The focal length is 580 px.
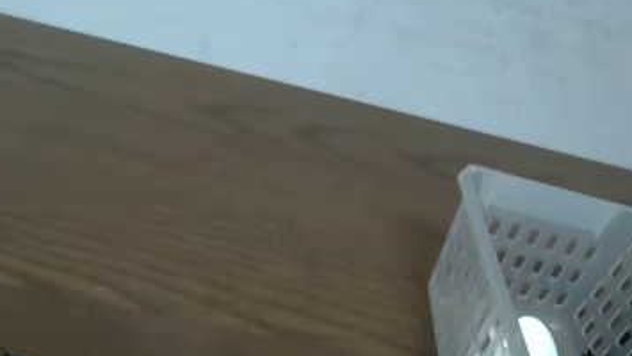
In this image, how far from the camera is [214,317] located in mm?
322

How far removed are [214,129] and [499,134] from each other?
12.86 inches

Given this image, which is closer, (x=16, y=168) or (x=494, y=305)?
(x=494, y=305)

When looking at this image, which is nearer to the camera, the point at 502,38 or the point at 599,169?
the point at 502,38

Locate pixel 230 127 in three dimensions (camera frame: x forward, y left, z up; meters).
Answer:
(0.506, 0.075, 0.044)

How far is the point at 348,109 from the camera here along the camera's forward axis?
606mm

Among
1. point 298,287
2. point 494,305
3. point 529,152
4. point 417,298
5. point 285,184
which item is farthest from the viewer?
point 529,152

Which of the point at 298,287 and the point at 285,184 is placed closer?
the point at 298,287

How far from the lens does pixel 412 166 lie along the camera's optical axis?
0.538 metres

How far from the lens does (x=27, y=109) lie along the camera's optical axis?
44.3 cm

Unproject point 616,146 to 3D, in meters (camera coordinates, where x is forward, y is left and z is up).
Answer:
(0.656, -0.338, 0.035)

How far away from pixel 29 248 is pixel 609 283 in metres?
0.358

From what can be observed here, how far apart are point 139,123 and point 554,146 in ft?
1.483

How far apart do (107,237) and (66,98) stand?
0.176 meters

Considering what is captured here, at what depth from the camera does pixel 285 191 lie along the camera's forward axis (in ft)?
1.464

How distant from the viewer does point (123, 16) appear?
0.579 m

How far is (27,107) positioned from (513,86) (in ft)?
1.535

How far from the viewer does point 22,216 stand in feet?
1.133

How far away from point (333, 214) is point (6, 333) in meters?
0.237

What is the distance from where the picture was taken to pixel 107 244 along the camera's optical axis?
13.60 inches

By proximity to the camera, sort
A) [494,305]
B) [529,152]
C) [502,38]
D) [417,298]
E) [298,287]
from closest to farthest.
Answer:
[494,305] → [298,287] → [417,298] → [502,38] → [529,152]

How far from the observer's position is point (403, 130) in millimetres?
600

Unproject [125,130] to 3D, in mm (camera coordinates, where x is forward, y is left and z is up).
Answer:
(457, 152, 38)
